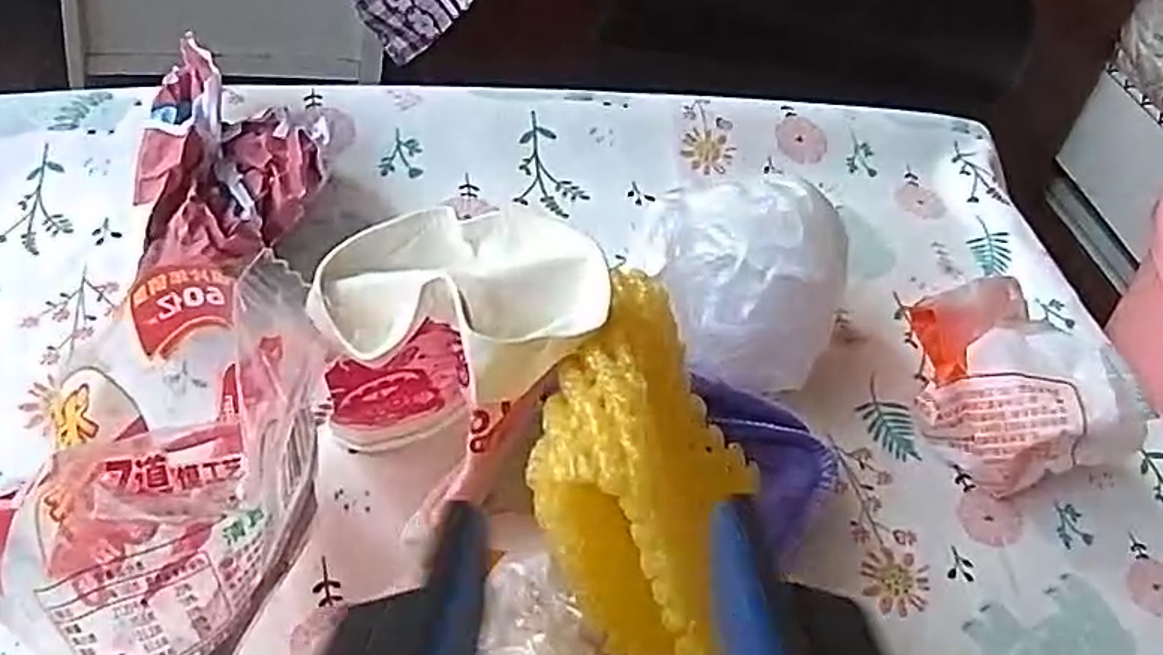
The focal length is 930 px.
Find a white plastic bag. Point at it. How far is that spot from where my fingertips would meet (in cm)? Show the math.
Where the fingertips would meet: pixel (602, 537), depth ≈ 13.1 cm
White plastic bag: pixel (748, 255), depth ≈ 23.5 cm
Forward = object depth - fingertip depth = 23.5 - 13.1 = 10.4 cm
Right of the fingertips ≈ 3.7 cm
Down from the fingertips ≈ -4.5 cm
Distance = √(forward² + right² + down²) = √(10.4² + 3.7² + (-4.5)²) = 11.9 cm
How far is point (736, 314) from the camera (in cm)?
23.6
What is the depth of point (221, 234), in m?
0.22
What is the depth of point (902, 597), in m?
0.22
